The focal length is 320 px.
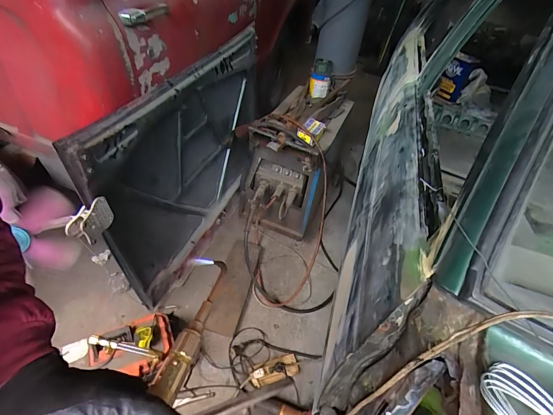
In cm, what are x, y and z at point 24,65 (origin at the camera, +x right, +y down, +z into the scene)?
(-75.7, -42.7, 96.7)

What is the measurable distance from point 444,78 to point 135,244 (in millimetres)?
1882

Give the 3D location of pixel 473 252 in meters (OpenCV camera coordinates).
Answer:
(0.261, 0.060, 0.427)

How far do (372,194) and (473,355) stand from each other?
1.531ft

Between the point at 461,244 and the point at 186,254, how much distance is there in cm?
132.2

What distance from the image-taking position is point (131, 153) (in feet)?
3.375

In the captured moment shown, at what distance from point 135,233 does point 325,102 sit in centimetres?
103.2

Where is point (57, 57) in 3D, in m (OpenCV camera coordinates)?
(-0.601, -0.412, 0.884)

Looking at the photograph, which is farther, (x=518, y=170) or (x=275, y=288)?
(x=275, y=288)

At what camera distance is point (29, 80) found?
3.291 feet

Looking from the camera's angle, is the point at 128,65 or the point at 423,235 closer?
the point at 423,235

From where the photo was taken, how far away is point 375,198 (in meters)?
0.769

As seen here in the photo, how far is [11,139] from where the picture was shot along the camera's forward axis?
4.003 feet

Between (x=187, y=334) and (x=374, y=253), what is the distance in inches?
15.63

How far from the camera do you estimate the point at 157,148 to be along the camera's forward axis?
1.119 meters

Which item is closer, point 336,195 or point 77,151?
point 77,151

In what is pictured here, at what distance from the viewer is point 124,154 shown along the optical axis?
1.009 m

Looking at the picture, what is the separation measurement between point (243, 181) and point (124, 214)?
0.658 m

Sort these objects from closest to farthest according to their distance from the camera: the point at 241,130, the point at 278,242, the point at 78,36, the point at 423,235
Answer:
the point at 423,235 < the point at 78,36 < the point at 241,130 < the point at 278,242

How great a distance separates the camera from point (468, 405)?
36.1cm

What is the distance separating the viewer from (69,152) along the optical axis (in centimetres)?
84.7

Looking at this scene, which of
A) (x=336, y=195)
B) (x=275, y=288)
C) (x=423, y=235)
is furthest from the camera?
(x=336, y=195)

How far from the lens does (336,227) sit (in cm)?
185.9
